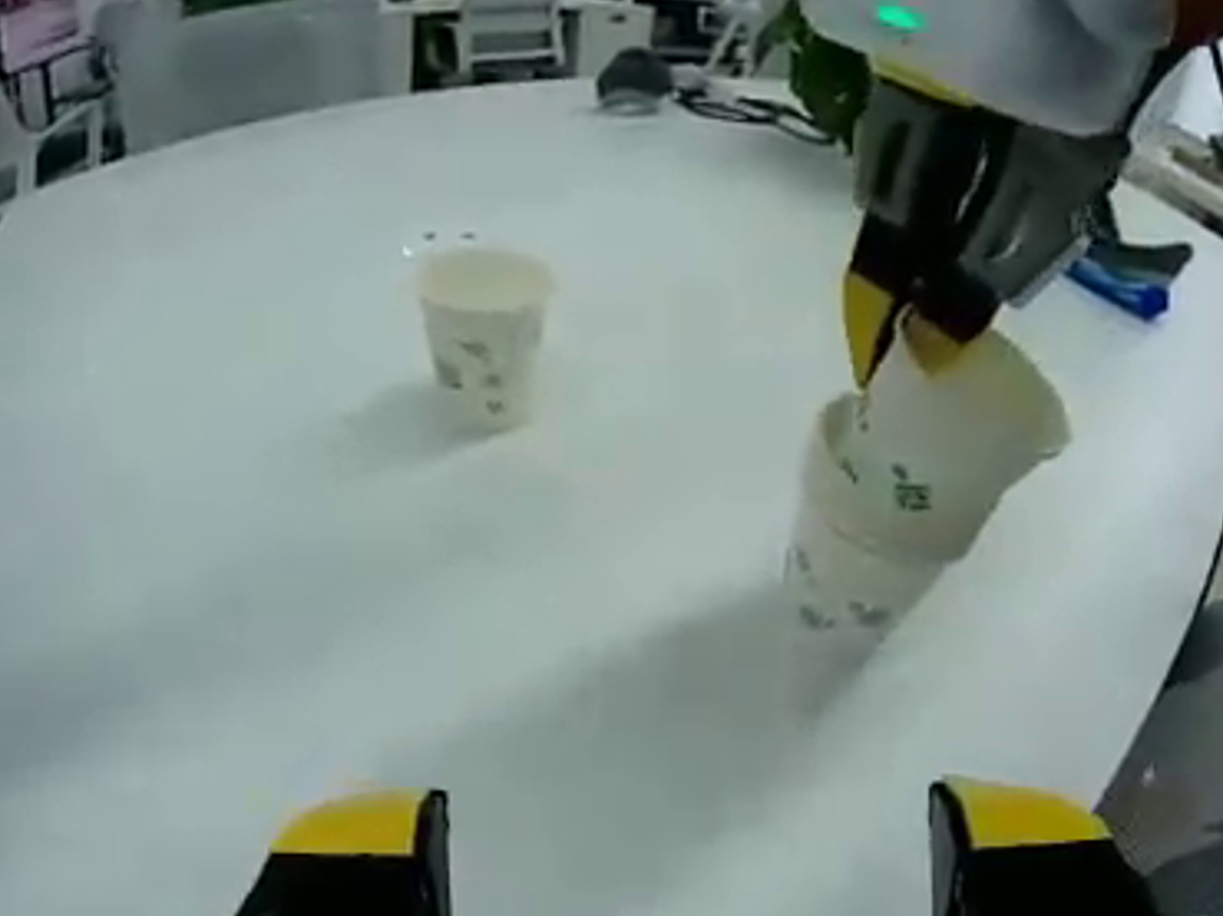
As far as I can tell, the white paper cup at (480,295) is 34.5 cm from the camera.
The estimate for the length of the white paper cup at (480,295) is 10.1 cm.
